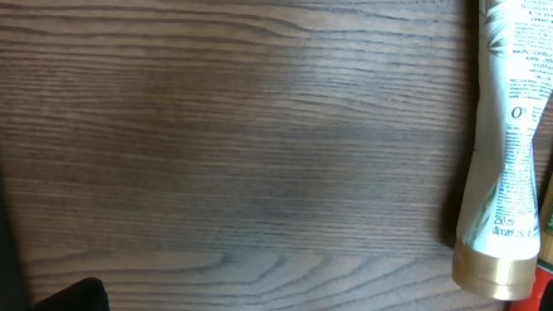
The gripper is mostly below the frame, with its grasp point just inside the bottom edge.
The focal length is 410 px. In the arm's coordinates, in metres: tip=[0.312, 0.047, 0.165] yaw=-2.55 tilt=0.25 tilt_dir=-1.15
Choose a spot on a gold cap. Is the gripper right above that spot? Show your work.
Gold cap: at (498, 277)
Going straight down, the gripper lands at: (304, 151)
Error right in the image ≈ 0.111 m
Error up in the image ≈ -0.064 m
Image right, in the arm's axes = (cos(yaw), sin(yaw)) = (cos(-2.55), sin(-2.55)) = (-0.830, -0.558)
Image up, in the arm's axes = (-sin(yaw), cos(yaw)) = (0.558, -0.830)
Move = error right × image right + error up × image up = 0.111 × (-0.830, -0.558) + (-0.064) × (0.558, -0.830) = (-0.128, -0.009) m
Goal = tip + move = (0.312, 0.047) + (-0.128, -0.009) = (0.184, 0.038) m
Distance to move = √((-0.128)² + (-0.009)²) = 0.128 m
Lined up (within 0.02 m)? 0.128 ≥ 0.02, so no
